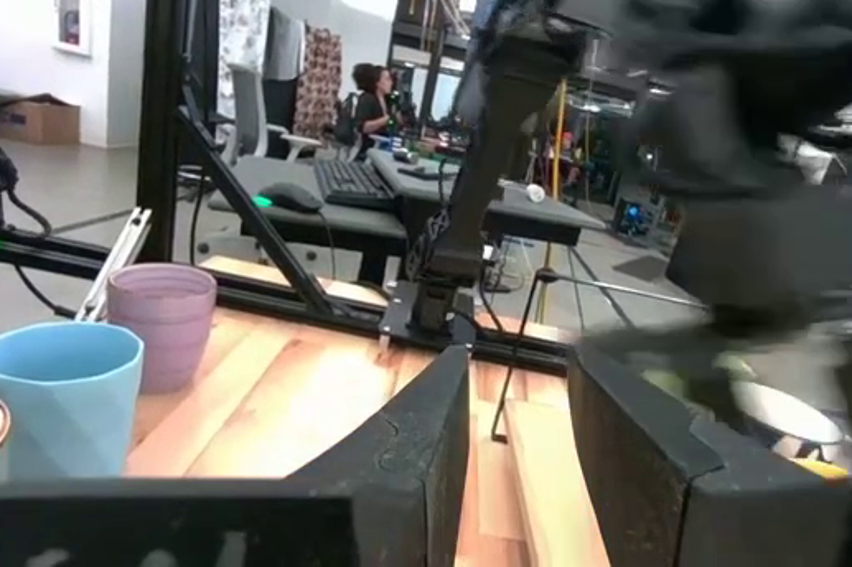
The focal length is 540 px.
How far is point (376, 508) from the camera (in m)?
0.04
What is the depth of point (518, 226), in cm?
108.3
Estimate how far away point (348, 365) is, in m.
0.61
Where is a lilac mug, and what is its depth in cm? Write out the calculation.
Location: (160, 294)
Endpoints: (162, 264), (162, 391)
Size in pixels = 391 - 264 = 127 px
Real size: about 11.8 cm
Distance from the camera = focal length * real size / size in pixels = 540 * 11.8 / 127 = 50.2 cm
